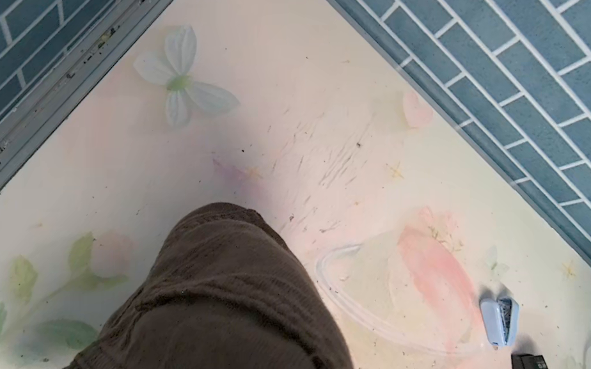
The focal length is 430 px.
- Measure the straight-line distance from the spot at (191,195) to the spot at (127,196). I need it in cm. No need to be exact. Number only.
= 7
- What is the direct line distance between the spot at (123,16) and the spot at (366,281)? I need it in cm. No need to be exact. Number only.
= 42
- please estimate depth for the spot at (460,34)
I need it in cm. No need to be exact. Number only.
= 57
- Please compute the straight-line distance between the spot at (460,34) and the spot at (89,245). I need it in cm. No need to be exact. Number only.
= 50
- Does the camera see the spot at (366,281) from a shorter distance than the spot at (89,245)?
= No
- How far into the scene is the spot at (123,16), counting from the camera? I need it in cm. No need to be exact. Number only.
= 53
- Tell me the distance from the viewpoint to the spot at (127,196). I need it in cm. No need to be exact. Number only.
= 44
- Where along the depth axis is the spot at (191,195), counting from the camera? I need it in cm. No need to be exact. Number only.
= 47
